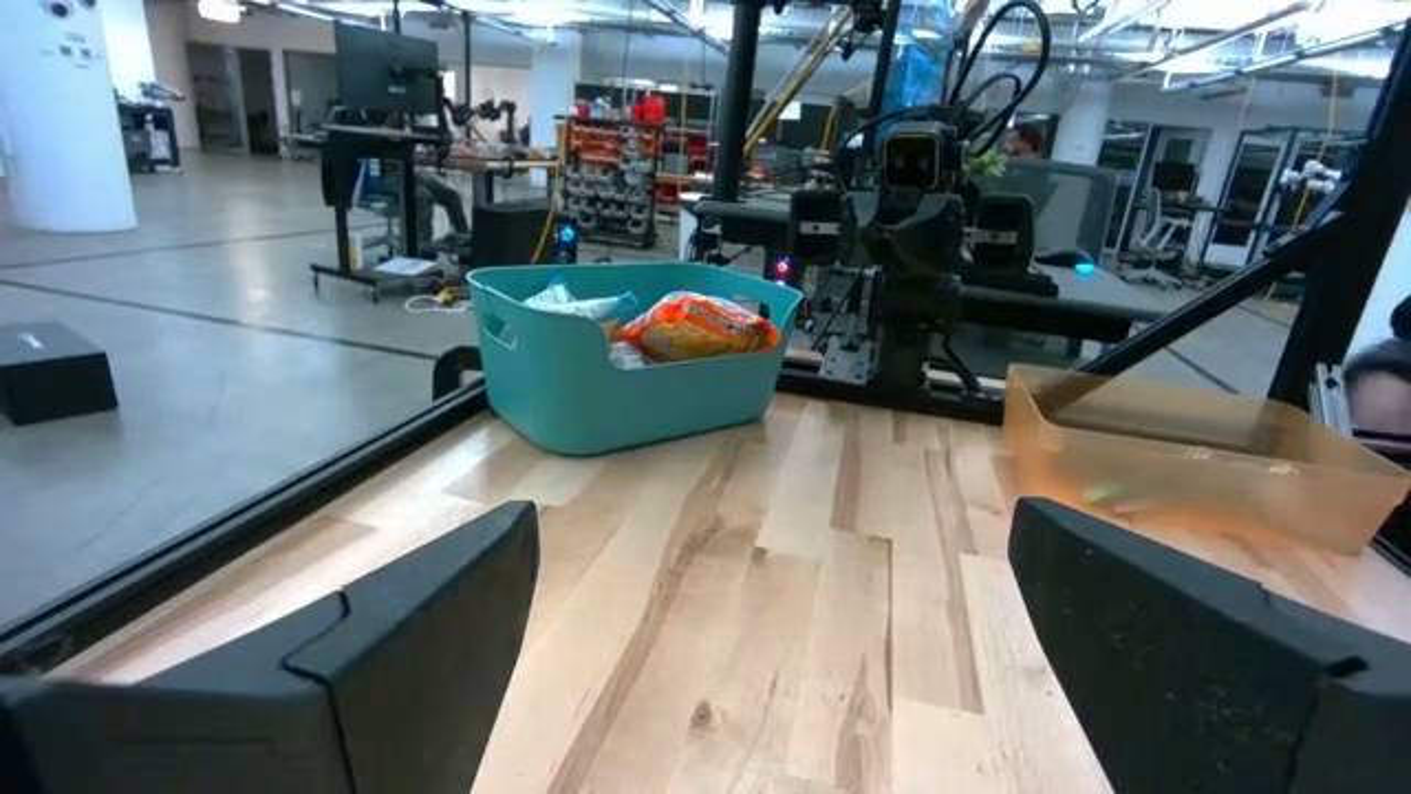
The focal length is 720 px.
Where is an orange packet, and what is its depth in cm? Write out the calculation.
Pixel: (702, 327)
Edge pixels: (690, 293), (697, 356)
Span in the image = sqrt((697 - 690)^2 + (356 - 293)^2) = 63 px
Physical span ≈ 5.3 cm
Distance = focal length * physical span / span in the image = 720 * 5.3 / 63 = 60.6 cm
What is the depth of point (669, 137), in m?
4.781
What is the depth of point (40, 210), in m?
4.332
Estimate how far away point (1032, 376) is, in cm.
69.9
